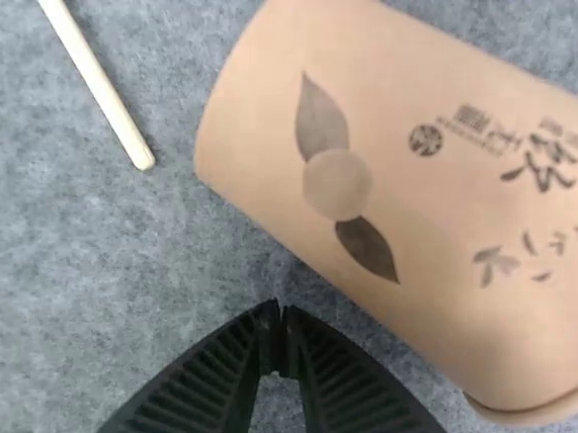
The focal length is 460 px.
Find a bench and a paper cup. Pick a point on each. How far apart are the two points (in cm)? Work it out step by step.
Bench: pixel (71, 305), depth ≈ 12.5 cm
Paper cup: pixel (416, 202), depth ≈ 8.0 cm
Difference in the image plane ≈ 8.8 cm
Depth difference = 12.5 - 8.0 = 4.5 cm
Total distance = sqrt(difference in the image plane^2 + depth difference^2) = sqrt(8.8^2 + 4.5^2) = 9.9 cm
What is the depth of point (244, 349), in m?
0.106
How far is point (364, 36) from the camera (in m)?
0.082
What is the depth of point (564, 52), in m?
0.149
